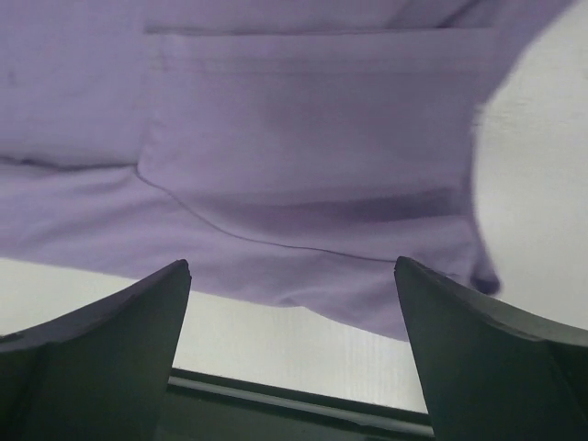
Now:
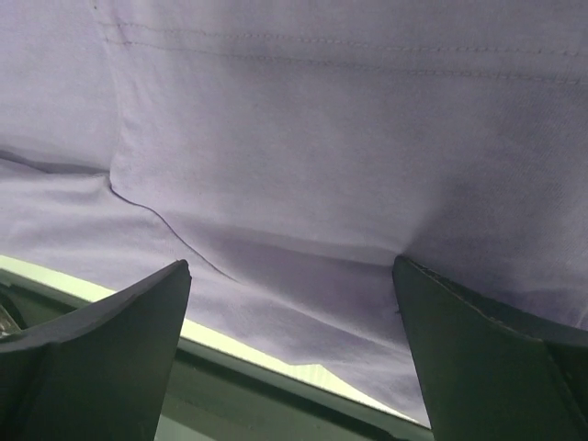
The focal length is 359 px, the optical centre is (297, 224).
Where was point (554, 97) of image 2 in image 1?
[389, 191]
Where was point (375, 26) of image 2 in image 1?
[308, 164]
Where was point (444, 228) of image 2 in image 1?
[357, 256]
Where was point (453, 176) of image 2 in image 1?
[355, 229]
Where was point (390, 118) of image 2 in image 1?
[321, 204]
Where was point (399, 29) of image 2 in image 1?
[319, 166]
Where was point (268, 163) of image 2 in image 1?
[259, 231]
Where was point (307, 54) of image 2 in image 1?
[277, 176]
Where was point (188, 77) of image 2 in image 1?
[212, 189]
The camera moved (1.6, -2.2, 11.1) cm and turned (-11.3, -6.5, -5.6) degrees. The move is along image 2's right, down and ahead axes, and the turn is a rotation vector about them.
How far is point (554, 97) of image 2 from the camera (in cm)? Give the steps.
In image 1: (389, 191)
Lens distortion: small
Without the rotation = (389, 191) rotated by (11.3, 6.5, 5.6) degrees = (445, 127)
Disparity in x = 445 − 554 = -109 px
Pixels from centre = 445 − 297 = 148 px
Depth = (focal length × move right − pixels from centre × move ahead) / disparity = (359 × 1.6 − 148 × 11.1) / (-109) = (574.4 − 1642.8) / (-109) = -1068.4 / (-109) = 9.8 cm
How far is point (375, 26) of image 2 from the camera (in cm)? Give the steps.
In image 1: (308, 164)
Lens distortion: small
Without the rotation = (308, 164) rotated by (11.3, 6.5, 5.6) degrees = (361, 90)
Disparity in y = 90 − 26 = 64 px
Pixels from centre = 90 − 224 = -134 px
Depth = (focal length × move down − pixels from centre × move ahead) / disparity = (359 × (-2.2) − (-134) × 11.1) / 64 = (-789.8 − (-1487.4)) / 64 = 697.6 / 64 = 10.9 cm
